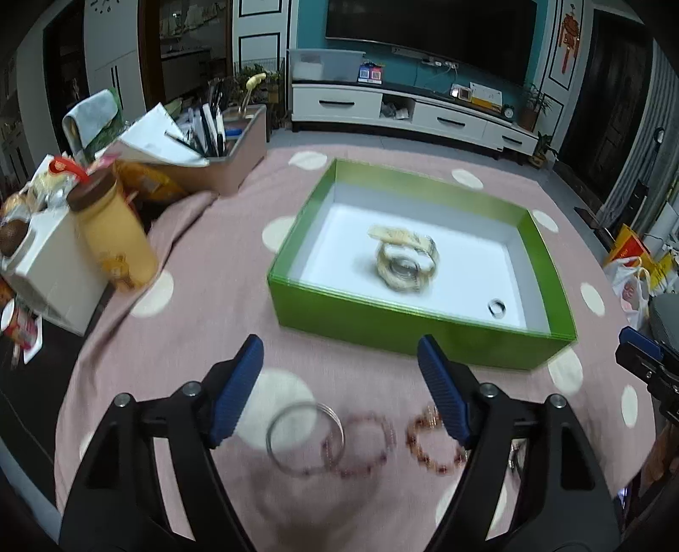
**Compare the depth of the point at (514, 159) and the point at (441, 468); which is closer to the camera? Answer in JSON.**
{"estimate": "point at (441, 468)"}

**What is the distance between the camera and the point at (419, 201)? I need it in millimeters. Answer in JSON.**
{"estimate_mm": 328}

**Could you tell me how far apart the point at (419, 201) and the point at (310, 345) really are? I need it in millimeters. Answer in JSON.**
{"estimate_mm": 230}

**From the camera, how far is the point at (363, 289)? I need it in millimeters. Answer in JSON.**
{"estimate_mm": 269}

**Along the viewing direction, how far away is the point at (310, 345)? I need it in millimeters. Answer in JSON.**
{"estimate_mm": 226}

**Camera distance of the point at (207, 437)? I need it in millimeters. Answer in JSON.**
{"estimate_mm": 55}

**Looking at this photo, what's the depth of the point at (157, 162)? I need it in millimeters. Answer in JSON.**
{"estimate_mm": 262}

